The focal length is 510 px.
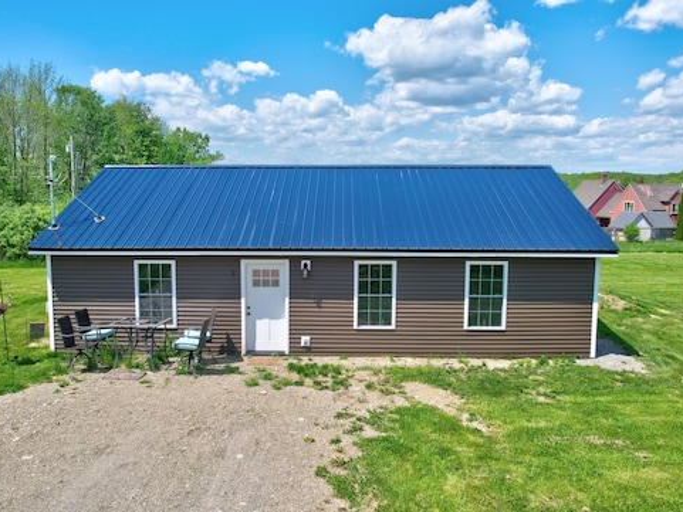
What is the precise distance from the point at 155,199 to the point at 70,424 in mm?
6251

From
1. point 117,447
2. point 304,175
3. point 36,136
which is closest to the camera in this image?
point 117,447

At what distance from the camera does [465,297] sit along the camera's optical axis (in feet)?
36.2

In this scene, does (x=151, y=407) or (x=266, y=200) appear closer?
(x=151, y=407)

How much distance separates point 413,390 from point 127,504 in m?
5.13

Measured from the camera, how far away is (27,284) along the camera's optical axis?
64.9ft

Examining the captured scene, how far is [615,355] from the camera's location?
11629 mm

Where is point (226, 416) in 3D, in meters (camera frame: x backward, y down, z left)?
(-7.65, 2.43, 1.75)

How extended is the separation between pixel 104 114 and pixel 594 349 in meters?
40.8

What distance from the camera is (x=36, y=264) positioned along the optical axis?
26.2 metres

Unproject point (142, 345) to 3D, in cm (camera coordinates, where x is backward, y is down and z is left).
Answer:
(-1097, 195, 434)

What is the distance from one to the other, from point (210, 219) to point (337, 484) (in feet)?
23.9

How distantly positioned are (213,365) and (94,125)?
36.8 m

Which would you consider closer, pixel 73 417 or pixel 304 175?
pixel 73 417

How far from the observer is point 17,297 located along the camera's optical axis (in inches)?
667

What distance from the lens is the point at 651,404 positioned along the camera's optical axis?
841cm

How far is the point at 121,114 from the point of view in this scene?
49749mm

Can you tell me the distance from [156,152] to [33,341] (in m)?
32.1

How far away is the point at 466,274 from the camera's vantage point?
10960 mm

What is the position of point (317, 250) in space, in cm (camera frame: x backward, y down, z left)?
(-1065, -12, 51)

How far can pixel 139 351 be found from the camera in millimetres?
10940

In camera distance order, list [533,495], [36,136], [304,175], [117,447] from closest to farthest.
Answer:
[533,495] → [117,447] → [304,175] → [36,136]

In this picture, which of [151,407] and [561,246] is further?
[561,246]
